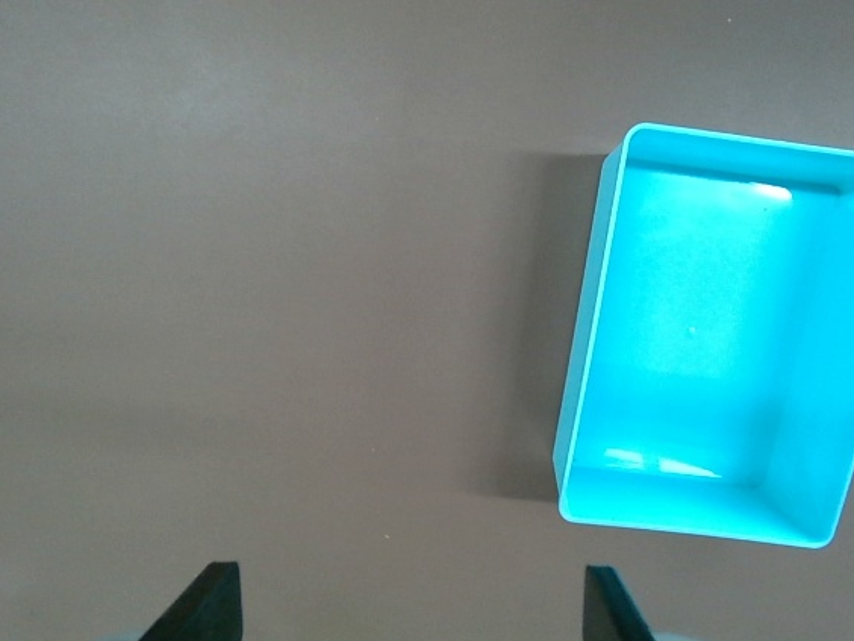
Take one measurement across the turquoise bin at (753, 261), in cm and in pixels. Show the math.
Actual span ~ 31.2 cm
Edge pixels: (708, 533), (775, 141)
Span in the image = sqrt((775 - 708)**2 + (533 - 141)**2) = 398 px
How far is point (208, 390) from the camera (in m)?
0.574
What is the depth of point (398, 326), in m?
0.559
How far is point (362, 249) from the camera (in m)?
0.543
